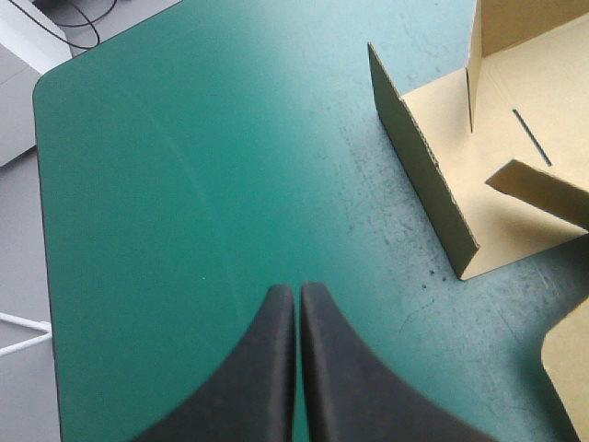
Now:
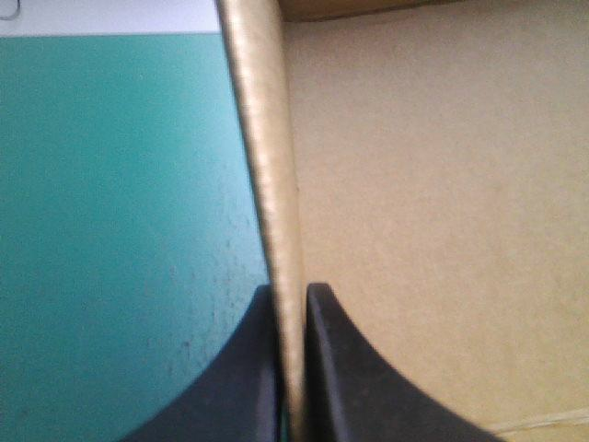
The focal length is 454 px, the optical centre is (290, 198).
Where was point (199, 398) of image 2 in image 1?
on the gripper
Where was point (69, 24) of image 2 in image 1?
out of view
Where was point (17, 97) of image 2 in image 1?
[229, 32]
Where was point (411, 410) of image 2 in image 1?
on the gripper
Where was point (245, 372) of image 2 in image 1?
on the gripper
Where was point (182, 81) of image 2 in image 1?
out of view
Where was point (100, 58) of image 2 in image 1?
out of view
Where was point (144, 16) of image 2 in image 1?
out of view
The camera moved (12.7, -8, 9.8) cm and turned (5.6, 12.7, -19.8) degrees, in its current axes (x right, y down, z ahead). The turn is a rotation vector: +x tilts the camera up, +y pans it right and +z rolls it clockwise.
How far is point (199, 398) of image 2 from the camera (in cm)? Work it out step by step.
Same point in image 1: it moves with the camera, so can't triangulate
Depth ≈ 7.0 cm
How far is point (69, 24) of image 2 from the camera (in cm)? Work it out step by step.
Same point in image 1: out of view, so can't triangulate
Depth ≈ 46.9 cm
